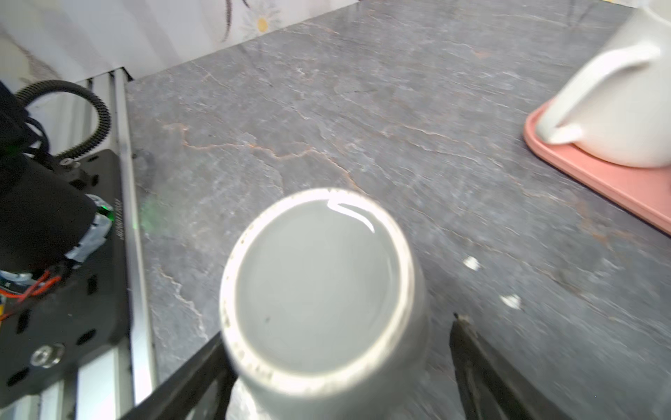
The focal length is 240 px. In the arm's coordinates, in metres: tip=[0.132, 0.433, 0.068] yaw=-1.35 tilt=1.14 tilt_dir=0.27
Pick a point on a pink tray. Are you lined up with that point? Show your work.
Pink tray: at (564, 156)
Going straight down, the gripper lands at: (352, 357)
Gap right in the picture ≈ 0.188 m
Gap up in the picture ≈ 0.136 m
Picture right, in the arm's axes = (cos(yaw), sin(yaw)) = (cos(-1.35), sin(-1.35)) = (0.219, -0.976)
Picture up, in the arm's axes = (-sin(yaw), cos(yaw)) = (0.976, 0.219)
Move = gap right · picture right + gap up · picture up = 0.188 · (0.219, -0.976) + 0.136 · (0.976, 0.219) = (0.174, -0.154) m
New position = tip + move = (0.132, 0.433) + (0.174, -0.154) = (0.306, 0.279) m
Distance to move = √(0.174² + (-0.154)²) = 0.232 m
Lined up (within 0.02 m)? 0.232 ≥ 0.02, so no
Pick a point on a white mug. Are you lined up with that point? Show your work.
White mug: at (609, 114)
Going straight down, the gripper lands at: (352, 357)
Gap right in the picture ≈ 0.201 m
Gap up in the picture ≈ 0.139 m
Picture right, in the arm's axes = (cos(yaw), sin(yaw)) = (cos(-1.35), sin(-1.35)) = (0.219, -0.976)
Picture up, in the arm's axes = (-sin(yaw), cos(yaw)) = (0.976, 0.219)
Move = gap right · picture right + gap up · picture up = 0.201 · (0.219, -0.976) + 0.139 · (0.976, 0.219) = (0.180, -0.166) m
New position = tip + move = (0.132, 0.433) + (0.180, -0.166) = (0.312, 0.267) m
Distance to move = √(0.180² + (-0.166)²) = 0.245 m
Lined up (within 0.02 m)? 0.245 ≥ 0.02, so no
